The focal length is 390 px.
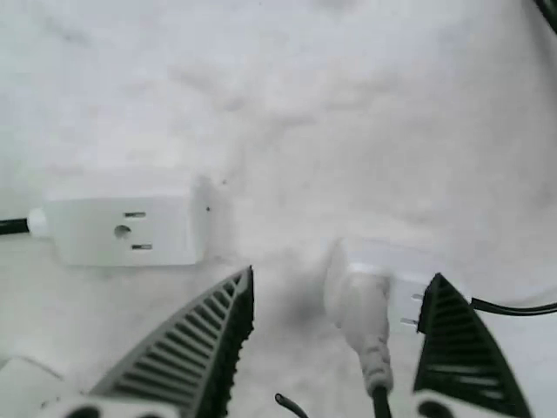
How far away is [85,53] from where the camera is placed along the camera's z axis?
0.118 m

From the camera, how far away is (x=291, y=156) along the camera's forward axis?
5.40 inches

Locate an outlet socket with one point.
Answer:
(122, 230)

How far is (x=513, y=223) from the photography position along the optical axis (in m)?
0.159

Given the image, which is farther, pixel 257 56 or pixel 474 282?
pixel 474 282

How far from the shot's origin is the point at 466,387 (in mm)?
82

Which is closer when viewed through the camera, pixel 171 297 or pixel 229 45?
pixel 229 45

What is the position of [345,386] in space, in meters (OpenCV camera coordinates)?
(0.038, 0.092, 0.201)

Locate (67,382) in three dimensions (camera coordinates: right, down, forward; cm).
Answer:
(-9.2, 8.0, 17.9)

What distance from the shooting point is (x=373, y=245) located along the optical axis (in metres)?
0.153

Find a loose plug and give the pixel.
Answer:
[359,314]

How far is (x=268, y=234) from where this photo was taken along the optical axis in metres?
0.152

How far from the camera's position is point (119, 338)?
0.174 meters

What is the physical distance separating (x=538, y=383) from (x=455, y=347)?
0.162 meters

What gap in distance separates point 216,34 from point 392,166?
7.4 centimetres

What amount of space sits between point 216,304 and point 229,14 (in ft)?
0.273

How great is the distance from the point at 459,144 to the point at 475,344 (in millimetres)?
73

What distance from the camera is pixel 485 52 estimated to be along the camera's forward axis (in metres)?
0.126

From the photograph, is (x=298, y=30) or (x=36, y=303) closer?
(x=298, y=30)
